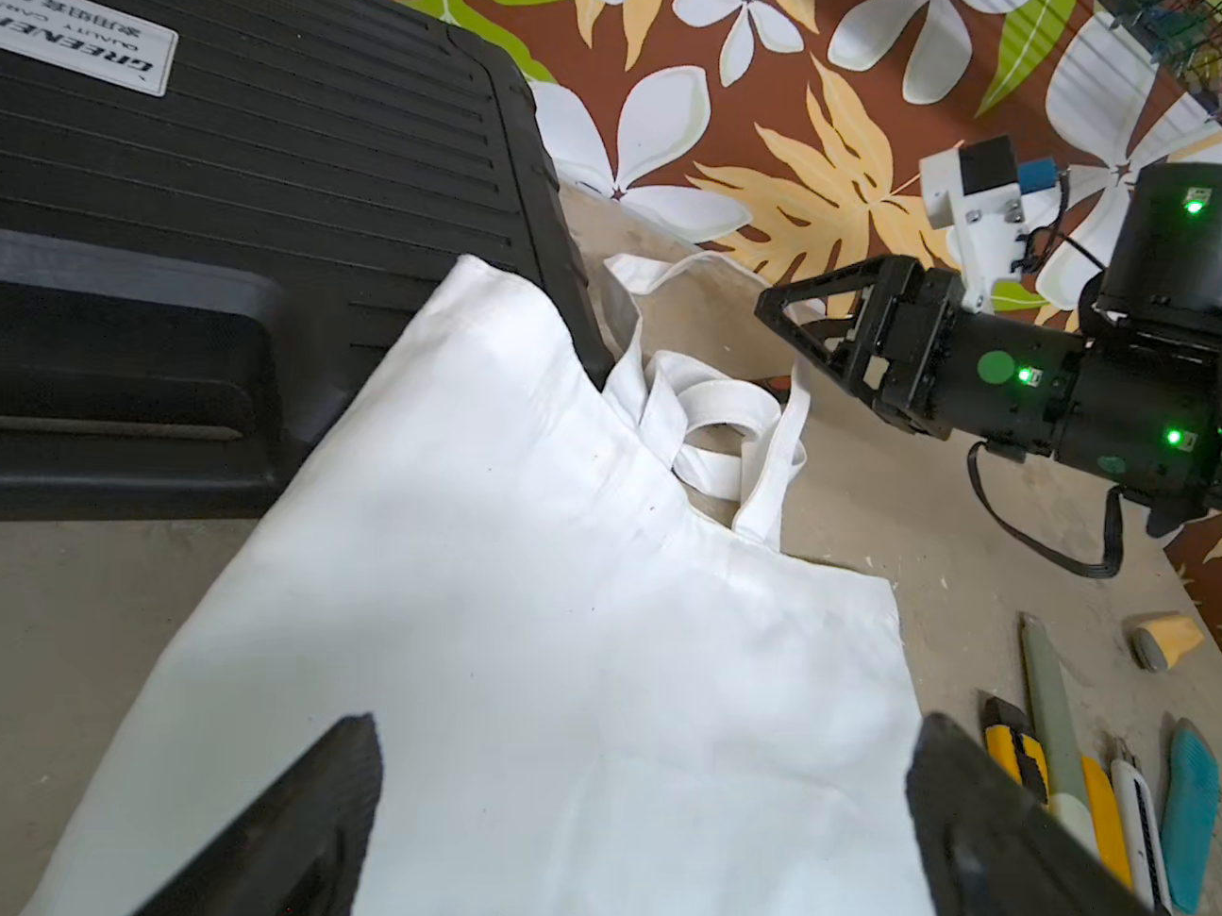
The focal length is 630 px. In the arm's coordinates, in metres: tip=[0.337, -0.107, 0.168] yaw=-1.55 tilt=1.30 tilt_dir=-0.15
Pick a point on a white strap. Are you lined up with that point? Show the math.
White strap: pixel (668, 393)
Going straight down, the gripper lands at: (475, 860)
Offset right in the image ≈ 0.064 m
Offset up in the image ≈ 0.185 m
Image right, in the arm's axes = (cos(yaw), sin(yaw)) = (cos(-1.55), sin(-1.55)) = (0.021, -1.000)
Image up, in the arm's axes = (-sin(yaw), cos(yaw)) = (1.000, 0.021)
Move = offset right × image right + offset up × image up = 0.064 × (0.021, -1.000) + 0.185 × (1.000, 0.021) = (0.186, -0.060) m
Target = tip + move = (0.337, -0.107) + (0.186, -0.060) = (0.523, -0.167) m
Length of the move = √(0.186² + (-0.060)²) = 0.195 m
Lined up (within 0.02 m)? 0.195 ≥ 0.02, so no
